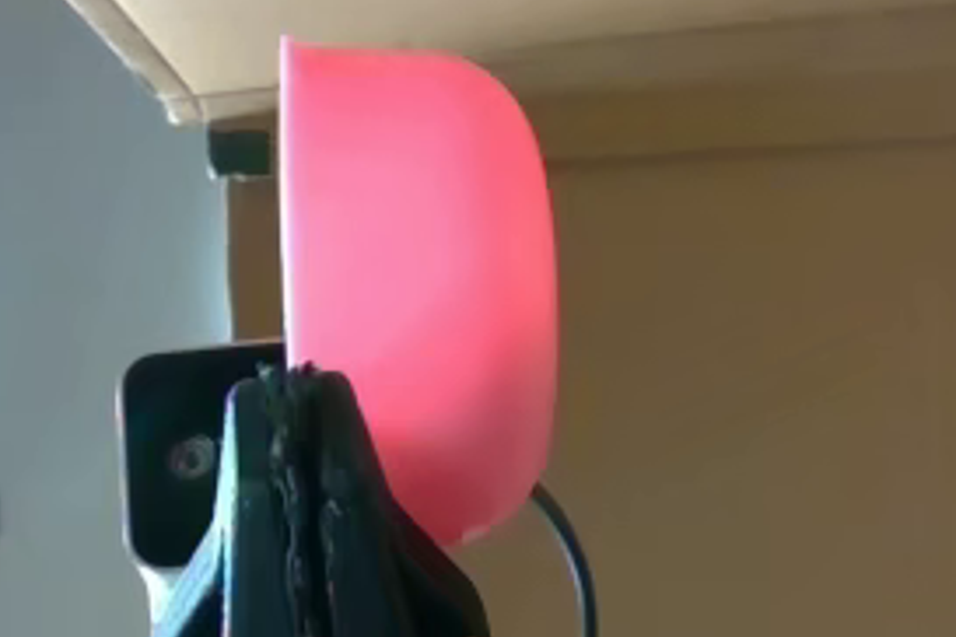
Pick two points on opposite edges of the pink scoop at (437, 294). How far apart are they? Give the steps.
Physical span ≈ 3.4 cm
Opposite edges: (285, 294), (555, 294)
Span in pixels = 555 - 285 = 270 px
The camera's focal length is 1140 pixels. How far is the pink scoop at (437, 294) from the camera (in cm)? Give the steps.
Distance from the camera = focal length * physical span / span in pixels = 1140 * 3.4 / 270 = 14.4 cm
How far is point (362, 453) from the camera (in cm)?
11.1
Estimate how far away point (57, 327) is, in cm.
270.9
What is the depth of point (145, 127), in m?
2.67
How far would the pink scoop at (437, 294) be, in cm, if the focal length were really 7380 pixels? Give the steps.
Distance from the camera = focal length * physical span / span in pixels = 7380 * 3.4 / 270 = 92.9 cm
